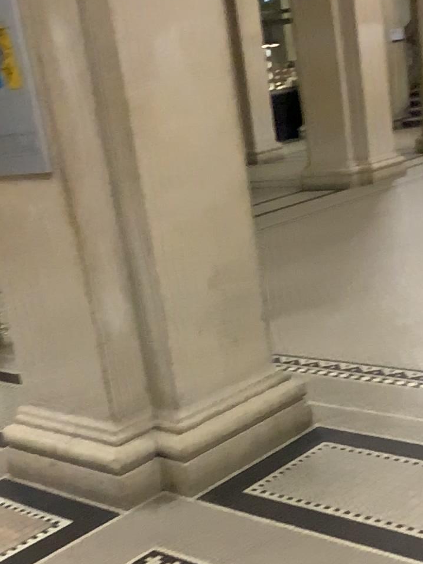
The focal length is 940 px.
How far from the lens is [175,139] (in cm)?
330

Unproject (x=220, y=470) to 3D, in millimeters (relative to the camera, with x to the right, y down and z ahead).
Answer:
(31, 692, 3389)

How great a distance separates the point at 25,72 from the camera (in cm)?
313

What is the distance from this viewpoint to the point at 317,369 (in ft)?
14.4

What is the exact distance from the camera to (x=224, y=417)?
3420 millimetres

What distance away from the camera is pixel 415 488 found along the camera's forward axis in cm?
305

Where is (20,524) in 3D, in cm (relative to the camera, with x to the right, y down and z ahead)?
(-67, 85, 327)

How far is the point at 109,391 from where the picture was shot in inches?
133

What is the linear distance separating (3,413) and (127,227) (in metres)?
1.76

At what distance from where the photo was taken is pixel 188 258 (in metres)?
3.37

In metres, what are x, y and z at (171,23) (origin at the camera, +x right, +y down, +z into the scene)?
(-0.13, -0.87, 3.27)

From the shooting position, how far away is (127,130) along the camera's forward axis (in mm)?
3166

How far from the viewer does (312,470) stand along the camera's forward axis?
3312 millimetres
